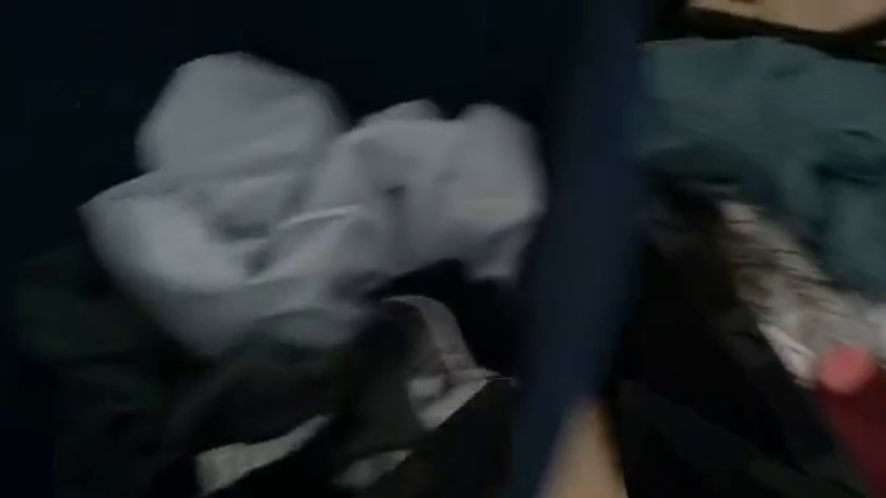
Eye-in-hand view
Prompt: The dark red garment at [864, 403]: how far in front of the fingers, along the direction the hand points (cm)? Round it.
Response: 26 cm

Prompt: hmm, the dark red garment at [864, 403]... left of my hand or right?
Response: right

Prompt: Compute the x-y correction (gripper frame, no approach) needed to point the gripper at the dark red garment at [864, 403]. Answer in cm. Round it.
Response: right 25 cm, down 15 cm

